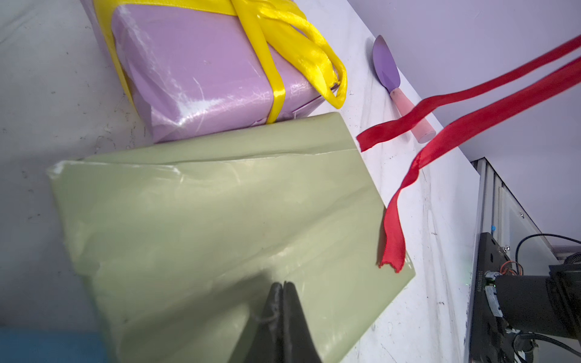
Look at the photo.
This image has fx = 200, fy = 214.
Do you think pixel 328,128 or pixel 326,255 is closer to the camera?
pixel 326,255
Is pixel 148,335 more in the foreground than pixel 219,15? Answer yes or no.
yes
How big is the depth gap between pixel 445,191 and pixel 234,320?
25.6 centimetres
what depth is pixel 313,83 at
13.9 centimetres
